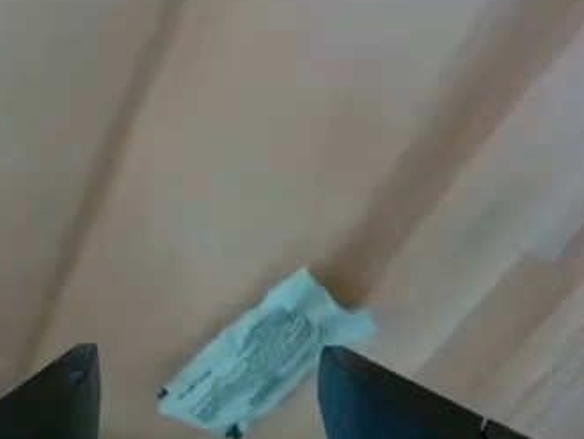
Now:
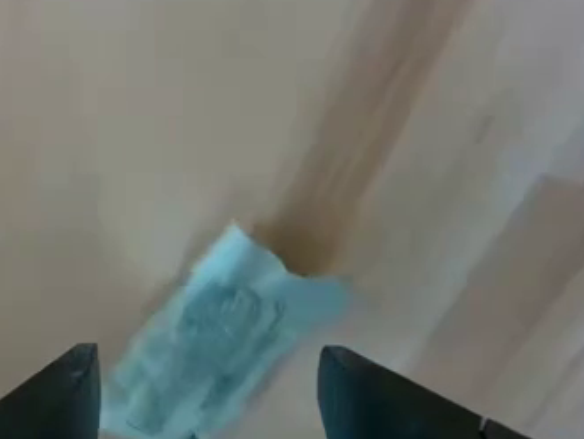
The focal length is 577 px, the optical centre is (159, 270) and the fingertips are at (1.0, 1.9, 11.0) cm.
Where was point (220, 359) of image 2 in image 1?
[273, 365]
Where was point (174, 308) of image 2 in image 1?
[245, 324]
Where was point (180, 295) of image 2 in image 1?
[250, 316]
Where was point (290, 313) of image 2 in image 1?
[329, 335]
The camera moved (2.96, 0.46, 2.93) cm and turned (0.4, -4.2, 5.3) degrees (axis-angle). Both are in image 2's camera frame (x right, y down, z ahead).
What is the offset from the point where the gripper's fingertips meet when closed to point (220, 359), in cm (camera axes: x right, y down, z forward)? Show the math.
Same point in image 1: (273, 365)
Lens distortion: small
Without the rotation = (273, 365) rotated by (-0.4, 4.2, -5.3) degrees = (326, 358)
Shift in x = 326 - 220 = 106 px
Pixels from centre = 326 - 159 = 167 px
Depth = (focal length * move right - pixels from centre * move ahead) / shift = (577 * 2.96 - 167 * 2.93) / 106 = (1707.92 - 489.31) / 106 = 1218.61 / 106 = 11.5 cm
Right of the camera = (x - centre x) * depth / focal length = (220 - 159) * 11.5 / 577 = 1.2 cm
Down from the camera = (y - centre y) * depth / focal length = (359 - 270) * 11.5 / 577 = 1.8 cm
From the fingertips = (right, down, depth) - fingertips = (1.2, 1.8, 11.5) - (1.0, 1.9, 11.0) = (0.2, -0.1, 0.5) cm
Is that point where the fingertips would close? maybe
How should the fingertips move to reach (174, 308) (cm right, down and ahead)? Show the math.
Same point in image 1: (245, 324)
Lens distortion: small
Without the rotation = (245, 324) rotated by (-0.4, 4.2, -5.3) degrees = (294, 319)
Shift in x = 294 - 174 = 120 px
Pixels from centre = 294 - 159 = 135 px
Depth = (focal length * move right - pixels from centre * move ahead) / shift = (577 * 2.96 - 135 * 2.93) / 120 = (1707.92 - 395.55) / 120 = 1312.37 / 120 = 10.9 cm
Right of the camera = (x - centre x) * depth / focal length = (174 - 159) * 10.9 / 577 = 0.3 cm
Down from the camera = (y - centre y) * depth / focal length = (308 - 270) * 10.9 / 577 = 0.7 cm
From the fingertips = (right, down, depth) - fingertips = (0.3, 0.7, 10.9) - (1.0, 1.9, 11.0) = (-0.7, -1.2, -0.1) cm
Is that point where the fingertips would close? maybe
